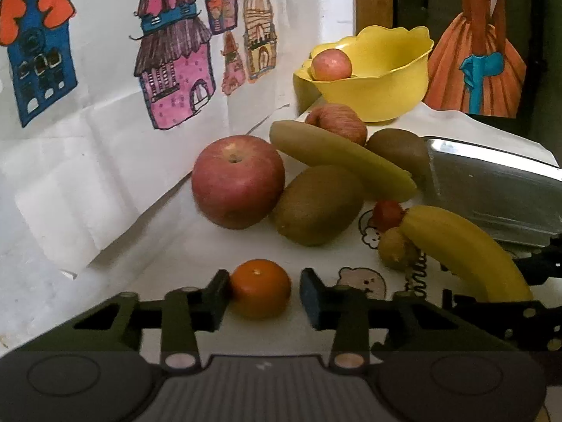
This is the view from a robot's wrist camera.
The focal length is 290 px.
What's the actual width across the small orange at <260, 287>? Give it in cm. 3.0 cm.
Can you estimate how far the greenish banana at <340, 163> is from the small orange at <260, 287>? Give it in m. 0.123 m.
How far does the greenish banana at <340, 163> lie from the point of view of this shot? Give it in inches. 8.4 in.
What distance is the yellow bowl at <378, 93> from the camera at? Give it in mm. 324 mm.
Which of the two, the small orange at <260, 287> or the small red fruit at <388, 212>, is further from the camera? The small red fruit.
